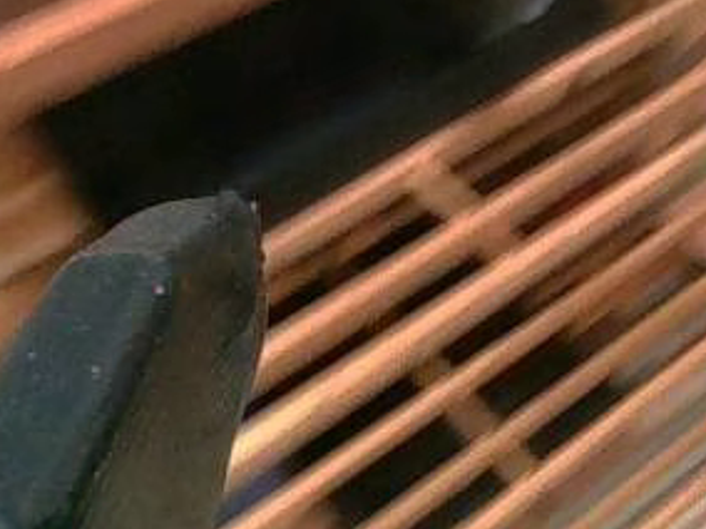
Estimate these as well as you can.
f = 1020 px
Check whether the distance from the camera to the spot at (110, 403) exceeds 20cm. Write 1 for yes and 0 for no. 0
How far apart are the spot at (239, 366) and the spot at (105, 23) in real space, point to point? 15.5cm
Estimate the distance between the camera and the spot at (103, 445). 6.6cm
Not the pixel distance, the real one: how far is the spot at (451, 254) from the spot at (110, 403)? 32.9cm
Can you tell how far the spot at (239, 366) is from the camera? 9.7cm
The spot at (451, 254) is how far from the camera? 39.1cm
